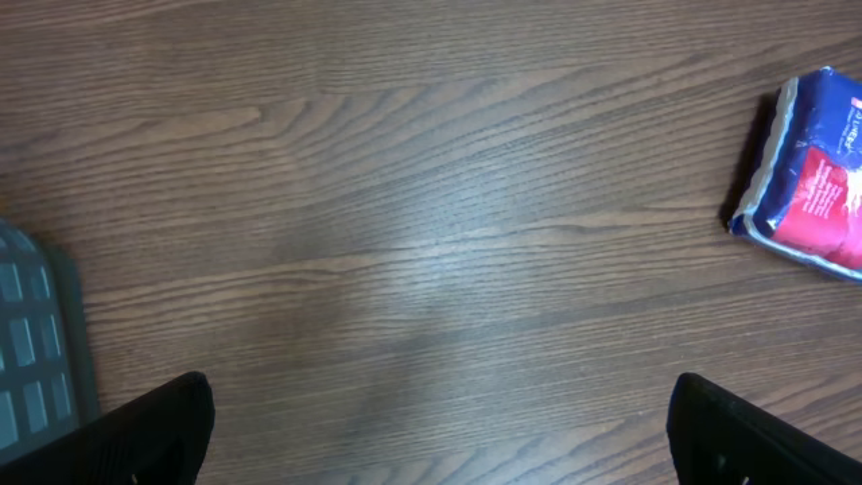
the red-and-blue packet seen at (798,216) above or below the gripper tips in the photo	above
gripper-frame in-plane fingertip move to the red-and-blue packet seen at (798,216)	right by 25.7 cm, down by 4.4 cm
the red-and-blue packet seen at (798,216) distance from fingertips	33.6 cm
